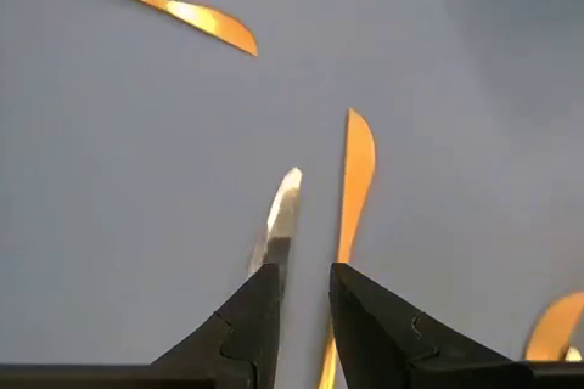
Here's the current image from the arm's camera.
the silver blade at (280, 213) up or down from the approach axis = down
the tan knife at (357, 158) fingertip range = 0.123 meters
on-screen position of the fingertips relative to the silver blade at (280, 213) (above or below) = below
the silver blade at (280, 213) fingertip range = 0.113 meters
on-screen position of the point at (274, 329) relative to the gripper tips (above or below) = below
